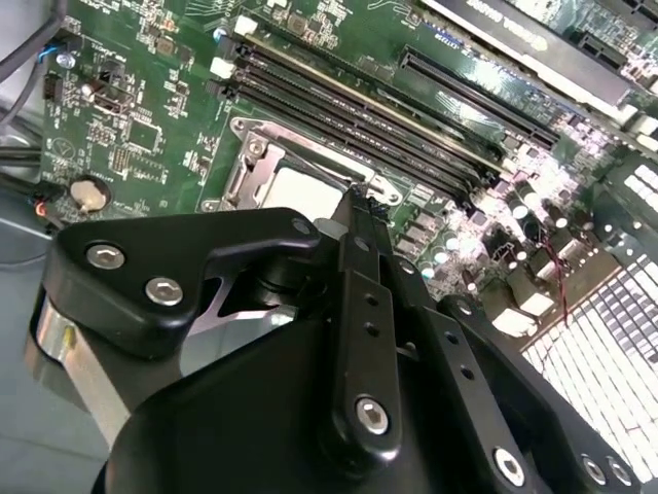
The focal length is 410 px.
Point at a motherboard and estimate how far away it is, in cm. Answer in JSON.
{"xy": [476, 115], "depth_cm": 20.4}
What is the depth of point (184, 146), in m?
0.222
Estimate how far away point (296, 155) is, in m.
0.217
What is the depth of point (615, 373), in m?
0.192
